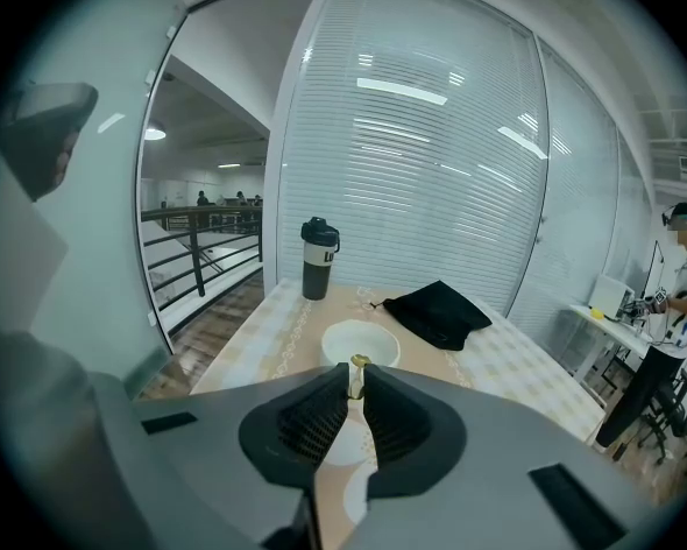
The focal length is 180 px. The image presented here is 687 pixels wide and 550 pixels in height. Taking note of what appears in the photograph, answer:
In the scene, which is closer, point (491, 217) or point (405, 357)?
point (405, 357)

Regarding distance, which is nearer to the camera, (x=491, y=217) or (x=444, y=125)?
(x=444, y=125)

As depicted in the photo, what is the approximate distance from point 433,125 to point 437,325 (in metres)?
0.642

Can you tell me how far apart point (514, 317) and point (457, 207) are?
2.126 ft

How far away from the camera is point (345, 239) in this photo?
0.595 m

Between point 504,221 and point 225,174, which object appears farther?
point 225,174

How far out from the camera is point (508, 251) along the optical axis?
0.557m

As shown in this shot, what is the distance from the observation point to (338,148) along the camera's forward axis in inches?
19.79

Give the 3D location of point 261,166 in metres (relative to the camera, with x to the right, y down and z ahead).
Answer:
(-1.751, -2.286, 3.231)

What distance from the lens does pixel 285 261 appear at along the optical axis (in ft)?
2.065

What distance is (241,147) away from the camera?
3.110 meters

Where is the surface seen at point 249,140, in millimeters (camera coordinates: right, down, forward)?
(-2062, -2897, 3065)

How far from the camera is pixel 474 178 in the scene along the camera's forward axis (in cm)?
49.0

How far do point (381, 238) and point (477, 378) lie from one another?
0.481 meters

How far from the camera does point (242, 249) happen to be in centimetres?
234.4

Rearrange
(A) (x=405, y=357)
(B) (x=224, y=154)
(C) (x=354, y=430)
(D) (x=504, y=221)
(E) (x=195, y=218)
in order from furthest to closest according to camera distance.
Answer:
1. (B) (x=224, y=154)
2. (E) (x=195, y=218)
3. (D) (x=504, y=221)
4. (A) (x=405, y=357)
5. (C) (x=354, y=430)

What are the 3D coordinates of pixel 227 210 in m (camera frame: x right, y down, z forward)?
(-1.389, -0.769, 1.855)

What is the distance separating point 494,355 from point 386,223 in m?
0.494

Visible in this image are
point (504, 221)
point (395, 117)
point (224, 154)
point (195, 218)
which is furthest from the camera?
point (224, 154)

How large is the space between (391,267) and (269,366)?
0.496 metres

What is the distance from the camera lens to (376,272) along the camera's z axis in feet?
2.053

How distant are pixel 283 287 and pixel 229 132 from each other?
475.7 cm

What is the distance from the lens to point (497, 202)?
504 mm
